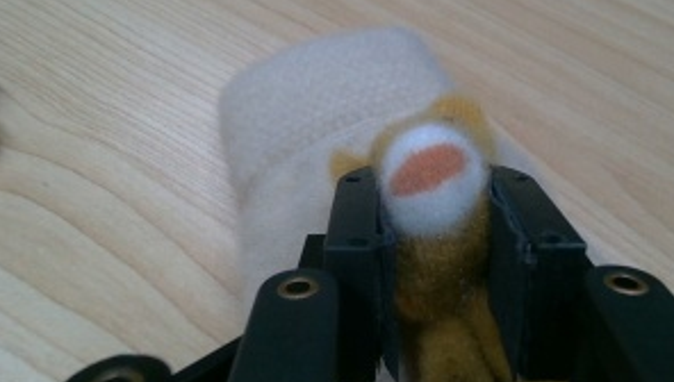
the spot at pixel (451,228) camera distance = 0.083 m.
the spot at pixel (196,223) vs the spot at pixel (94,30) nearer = The spot at pixel (196,223).
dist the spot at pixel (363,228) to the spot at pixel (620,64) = 0.182 m.
